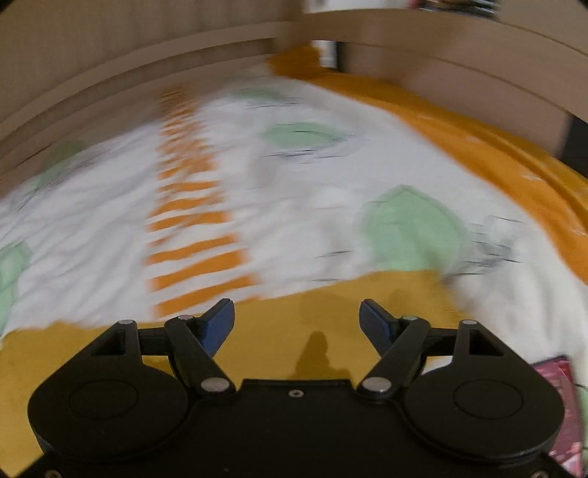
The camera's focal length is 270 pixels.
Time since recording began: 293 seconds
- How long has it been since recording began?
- 293 seconds
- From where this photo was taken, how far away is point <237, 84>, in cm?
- 61.3 cm.
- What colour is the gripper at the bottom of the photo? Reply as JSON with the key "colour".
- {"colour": "black"}
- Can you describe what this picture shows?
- A black two-fingered gripper is held over a tan cloth lying on rumpled, patterned white fabric, with a wooden frame or rail behind it.
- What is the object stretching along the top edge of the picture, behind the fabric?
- A wooden frame or rail
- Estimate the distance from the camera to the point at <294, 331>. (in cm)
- 18.7 cm.
